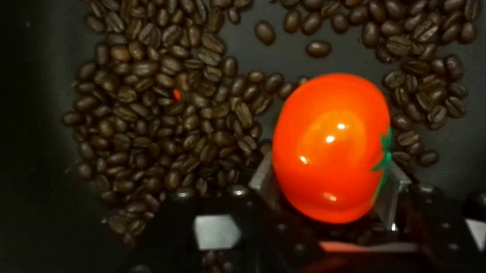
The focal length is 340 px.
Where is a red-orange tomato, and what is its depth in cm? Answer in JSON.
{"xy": [332, 125], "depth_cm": 12.6}
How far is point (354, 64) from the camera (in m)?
0.172
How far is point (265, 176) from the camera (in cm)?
14.1
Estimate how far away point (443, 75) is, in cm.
16.7
